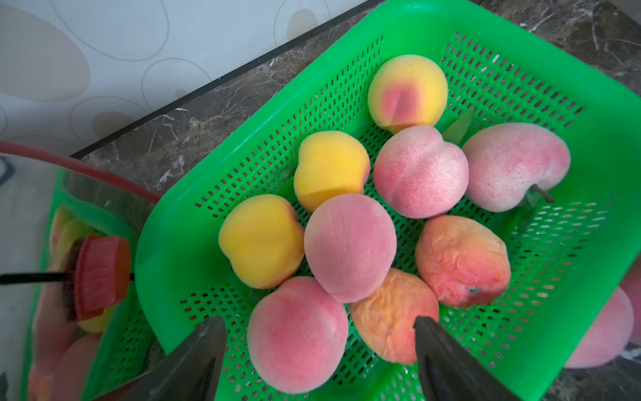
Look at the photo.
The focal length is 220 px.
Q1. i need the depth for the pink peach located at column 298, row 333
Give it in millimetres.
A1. About 157mm from the camera.

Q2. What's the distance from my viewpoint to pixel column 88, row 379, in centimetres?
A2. Maybe 13.8cm.

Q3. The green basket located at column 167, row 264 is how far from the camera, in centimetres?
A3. Maybe 18.0cm.

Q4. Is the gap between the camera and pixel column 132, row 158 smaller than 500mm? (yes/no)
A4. yes

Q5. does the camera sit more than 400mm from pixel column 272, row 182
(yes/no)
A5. no

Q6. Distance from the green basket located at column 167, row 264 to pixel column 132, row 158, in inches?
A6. It's about 8.7in.

